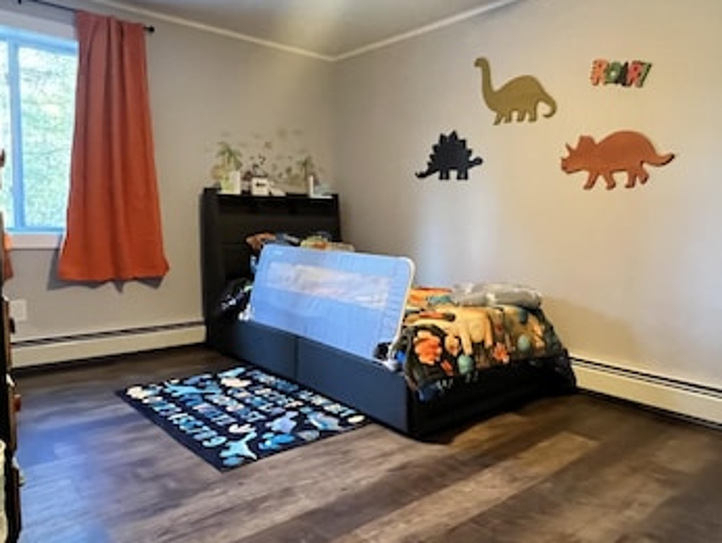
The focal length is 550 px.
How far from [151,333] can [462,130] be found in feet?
8.23

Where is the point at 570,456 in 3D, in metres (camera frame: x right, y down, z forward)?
(0.86, 0.75, 2.20)

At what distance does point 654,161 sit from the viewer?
2681 mm

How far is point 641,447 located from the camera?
2.27 meters

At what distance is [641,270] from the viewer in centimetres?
276

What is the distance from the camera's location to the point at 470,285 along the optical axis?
345cm

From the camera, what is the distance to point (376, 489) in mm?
1937

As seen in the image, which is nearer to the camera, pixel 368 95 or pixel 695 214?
pixel 695 214

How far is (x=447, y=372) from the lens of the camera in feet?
7.90

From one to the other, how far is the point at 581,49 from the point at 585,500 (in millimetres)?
2317

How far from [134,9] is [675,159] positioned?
3.36m

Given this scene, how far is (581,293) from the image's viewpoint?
3015 mm

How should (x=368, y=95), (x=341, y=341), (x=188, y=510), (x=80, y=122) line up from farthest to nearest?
1. (x=368, y=95)
2. (x=80, y=122)
3. (x=341, y=341)
4. (x=188, y=510)

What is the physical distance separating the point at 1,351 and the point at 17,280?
2140 mm

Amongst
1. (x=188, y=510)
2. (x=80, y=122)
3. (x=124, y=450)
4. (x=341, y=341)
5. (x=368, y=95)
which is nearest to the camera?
(x=188, y=510)

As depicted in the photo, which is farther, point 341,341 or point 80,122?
point 80,122

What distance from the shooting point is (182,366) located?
137 inches

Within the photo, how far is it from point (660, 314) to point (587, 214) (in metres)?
0.65

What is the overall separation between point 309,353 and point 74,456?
1169 millimetres

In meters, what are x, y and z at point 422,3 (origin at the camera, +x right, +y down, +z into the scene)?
(0.39, -1.66, 3.43)

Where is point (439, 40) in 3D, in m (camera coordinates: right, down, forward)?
(0.55, -1.57, 3.77)

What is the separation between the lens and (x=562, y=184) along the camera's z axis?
3.08 metres

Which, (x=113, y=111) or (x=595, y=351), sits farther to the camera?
(x=113, y=111)
